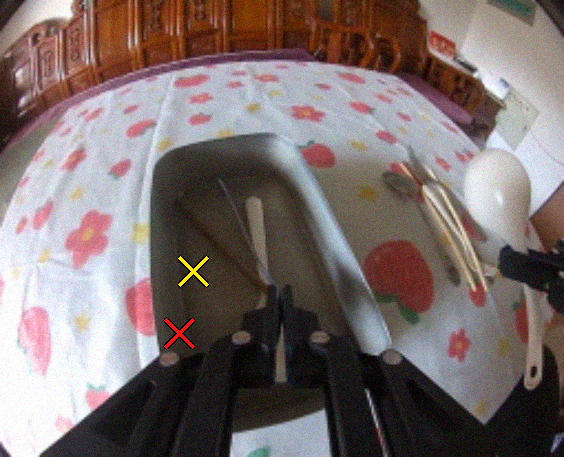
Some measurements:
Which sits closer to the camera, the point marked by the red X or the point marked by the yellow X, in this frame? the point marked by the red X
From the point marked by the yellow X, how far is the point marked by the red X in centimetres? approx. 5.4 cm
